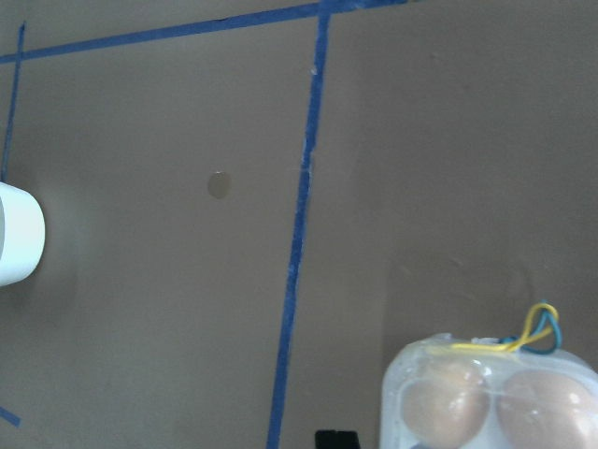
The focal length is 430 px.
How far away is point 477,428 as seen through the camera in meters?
0.20

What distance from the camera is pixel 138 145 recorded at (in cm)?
39.4

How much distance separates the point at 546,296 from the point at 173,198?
0.932 ft

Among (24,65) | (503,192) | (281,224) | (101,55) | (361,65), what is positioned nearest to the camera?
(503,192)

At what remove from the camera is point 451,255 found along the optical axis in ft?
0.85

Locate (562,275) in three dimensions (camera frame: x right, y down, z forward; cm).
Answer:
(14.1, 2.8, 23.1)

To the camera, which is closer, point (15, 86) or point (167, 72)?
point (167, 72)

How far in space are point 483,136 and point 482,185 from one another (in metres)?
0.03

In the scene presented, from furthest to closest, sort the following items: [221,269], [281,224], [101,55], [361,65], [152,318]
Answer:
[101,55]
[152,318]
[221,269]
[281,224]
[361,65]

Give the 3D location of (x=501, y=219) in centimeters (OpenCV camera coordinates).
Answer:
(11.5, -0.2, 24.7)

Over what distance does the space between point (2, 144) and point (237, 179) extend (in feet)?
1.15

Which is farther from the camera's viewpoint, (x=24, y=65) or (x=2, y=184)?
(x=24, y=65)

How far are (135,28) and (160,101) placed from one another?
8.3cm

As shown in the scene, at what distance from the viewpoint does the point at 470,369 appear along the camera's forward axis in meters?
0.21

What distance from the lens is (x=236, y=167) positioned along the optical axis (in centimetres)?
33.9

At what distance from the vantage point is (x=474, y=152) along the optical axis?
0.840 feet

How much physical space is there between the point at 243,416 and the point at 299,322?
3.44 inches

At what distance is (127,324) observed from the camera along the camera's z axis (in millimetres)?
389

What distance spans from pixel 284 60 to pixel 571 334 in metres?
0.26

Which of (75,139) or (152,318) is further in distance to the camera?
(75,139)

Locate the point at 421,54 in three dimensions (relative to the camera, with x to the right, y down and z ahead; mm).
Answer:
(77, -107, 274)

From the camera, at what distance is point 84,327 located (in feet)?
1.37

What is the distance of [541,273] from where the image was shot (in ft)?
0.77
